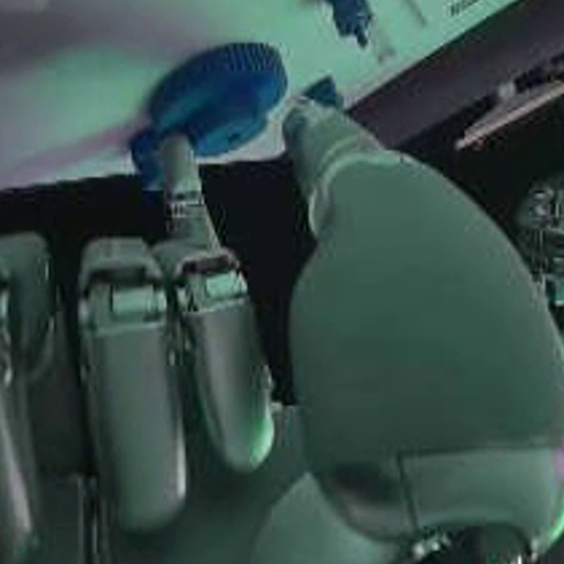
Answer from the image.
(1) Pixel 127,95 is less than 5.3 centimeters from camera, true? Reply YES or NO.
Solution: NO
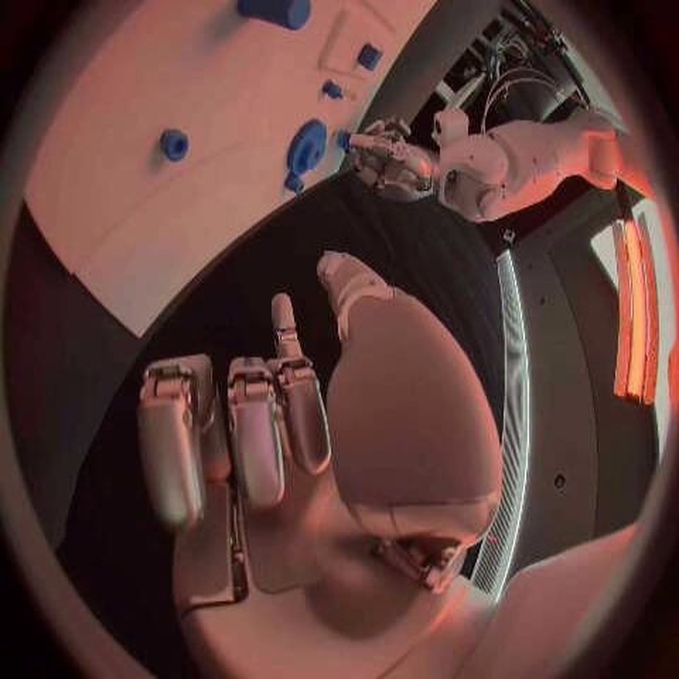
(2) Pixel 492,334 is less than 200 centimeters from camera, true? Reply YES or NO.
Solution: YES
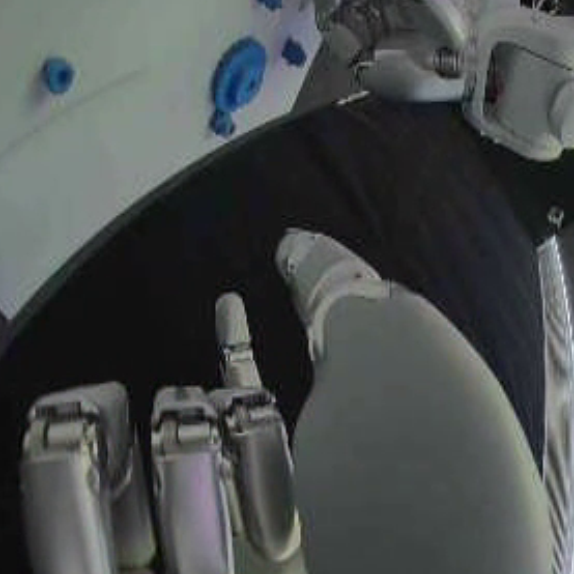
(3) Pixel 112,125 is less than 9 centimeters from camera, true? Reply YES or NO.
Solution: NO
